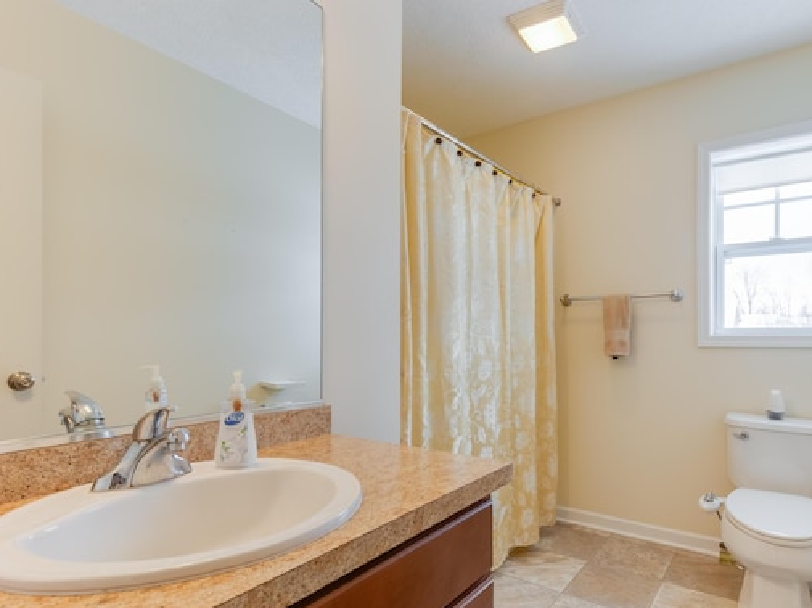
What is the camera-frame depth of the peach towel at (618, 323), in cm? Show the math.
Edge pixels: (615, 295), (620, 358)
Real size parallel to the image plane ≈ 32.9 cm
Size in the image = √((620 − 615)² + (358 − 295)²) = 63 px
Focal length ≈ 460 px
Depth = focal length × real size ÷ size in the image = 460 × 32.9 ÷ 63 = 240.2 cm
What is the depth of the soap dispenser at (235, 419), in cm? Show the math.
Edge pixels: (235, 371), (235, 468)
Real size parallel to the image plane ≈ 18.5 cm
Size in the image = 468 − 371 = 97 px
Depth = focal length × real size ÷ size in the image = 460 × 18.5 ÷ 97 = 87.7 cm
